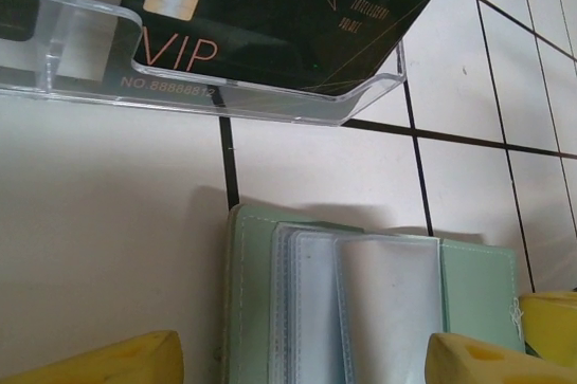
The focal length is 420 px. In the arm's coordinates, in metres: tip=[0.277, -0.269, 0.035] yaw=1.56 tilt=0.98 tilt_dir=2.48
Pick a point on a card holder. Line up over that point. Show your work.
Card holder: at (278, 346)
Spot straight below the gripper: (254, 347)
Offset right in the picture: about 0.007 m
Offset up in the picture: about 0.000 m
Picture right, in the arm's axes = (cos(yaw), sin(yaw)) = (cos(1.56), sin(1.56)) = (0.011, 1.000)
Picture up, in the arm's axes = (-sin(yaw), cos(yaw)) = (-1.000, 0.011)
Move = offset right * picture right + offset up * picture up = 0.007 * (0.011, 1.000) + 0.000 * (-1.000, 0.011) = (0.000, 0.007) m
Goal = tip + move = (0.277, -0.269) + (0.000, 0.007) = (0.277, -0.262) m
Length of the move = sqrt(0.000^2 + 0.007^2) = 0.007 m
Already lined up (within 0.02 m)? 0.007 < 0.02, so yes
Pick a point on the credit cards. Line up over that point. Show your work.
Credit cards: at (278, 7)
Spot straight below the gripper: (254, 347)
Offset right in the picture: about -0.013 m (as if seen from straight overhead; perspective puts the point's pixel right of the landing spot)
Offset up in the picture: about 0.081 m
Picture right, in the arm's axes = (cos(yaw), sin(yaw)) = (cos(1.56), sin(1.56)) = (0.011, 1.000)
Picture up, in the arm's axes = (-sin(yaw), cos(yaw)) = (-1.000, 0.011)
Move = offset right * picture right + offset up * picture up = -0.013 * (0.011, 1.000) + 0.081 * (-1.000, 0.011) = (-0.081, -0.012) m
Goal = tip + move = (0.277, -0.269) + (-0.081, -0.012) = (0.196, -0.281) m
Length of the move = sqrt((-0.081)^2 + (-0.012)^2) = 0.082 m
Already lined up (within 0.02 m)? 0.082 >= 0.02, so no
